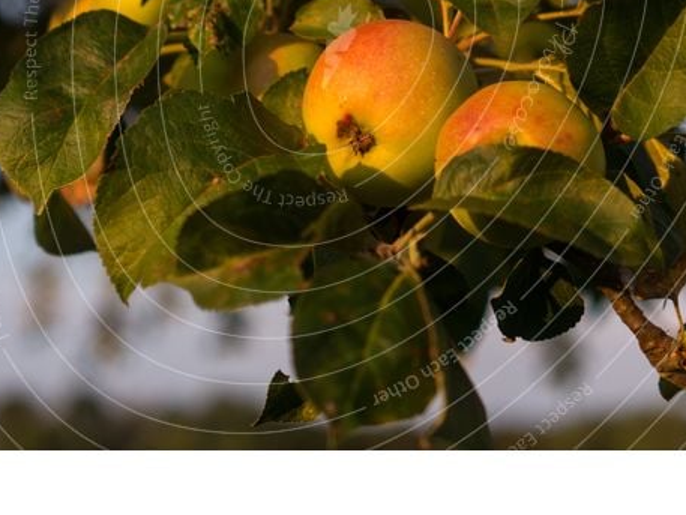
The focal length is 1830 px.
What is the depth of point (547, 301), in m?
0.742
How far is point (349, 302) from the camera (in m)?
0.643
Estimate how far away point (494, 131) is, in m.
0.661
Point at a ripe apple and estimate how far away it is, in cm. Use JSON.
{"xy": [385, 105], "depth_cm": 68.1}
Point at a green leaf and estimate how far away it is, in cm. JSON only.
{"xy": [544, 203], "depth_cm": 64.3}
